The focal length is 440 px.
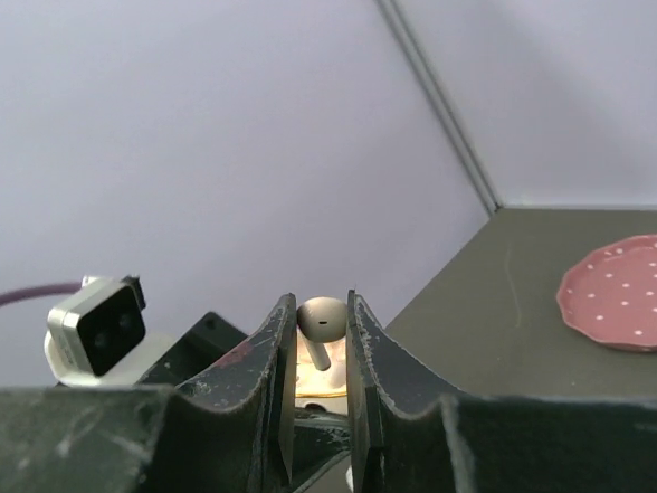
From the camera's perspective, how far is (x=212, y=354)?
263 mm

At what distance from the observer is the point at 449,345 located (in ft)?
2.155

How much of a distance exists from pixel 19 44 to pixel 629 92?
81.4 centimetres

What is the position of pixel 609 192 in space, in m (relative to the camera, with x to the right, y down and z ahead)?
(0.468, -0.089, 0.714)

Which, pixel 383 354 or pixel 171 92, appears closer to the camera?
pixel 383 354

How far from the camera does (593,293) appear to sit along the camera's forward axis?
1.858 feet

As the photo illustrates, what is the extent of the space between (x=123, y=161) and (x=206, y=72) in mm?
184

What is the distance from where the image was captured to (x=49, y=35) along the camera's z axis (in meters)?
0.576

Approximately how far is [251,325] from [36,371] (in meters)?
0.306

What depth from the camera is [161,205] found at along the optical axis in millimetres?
654

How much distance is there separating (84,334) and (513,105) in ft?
2.441

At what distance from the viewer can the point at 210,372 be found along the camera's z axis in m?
0.084

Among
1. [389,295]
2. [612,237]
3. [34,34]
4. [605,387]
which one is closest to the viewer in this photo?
[605,387]

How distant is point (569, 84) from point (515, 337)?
15.25 inches

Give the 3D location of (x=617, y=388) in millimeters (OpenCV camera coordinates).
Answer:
(308, 151, 456)

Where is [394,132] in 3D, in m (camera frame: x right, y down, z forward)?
(0.126, -0.216, 0.826)

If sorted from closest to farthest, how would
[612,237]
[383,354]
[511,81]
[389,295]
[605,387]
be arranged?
[383,354] < [605,387] < [612,237] < [511,81] < [389,295]

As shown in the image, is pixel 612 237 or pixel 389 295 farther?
pixel 389 295

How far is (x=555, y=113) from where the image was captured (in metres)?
0.697

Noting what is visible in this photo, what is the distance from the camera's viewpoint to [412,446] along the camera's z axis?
4.3 cm

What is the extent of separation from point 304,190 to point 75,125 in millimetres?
349

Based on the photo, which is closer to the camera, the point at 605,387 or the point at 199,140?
the point at 605,387

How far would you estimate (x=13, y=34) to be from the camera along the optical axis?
22.00 inches
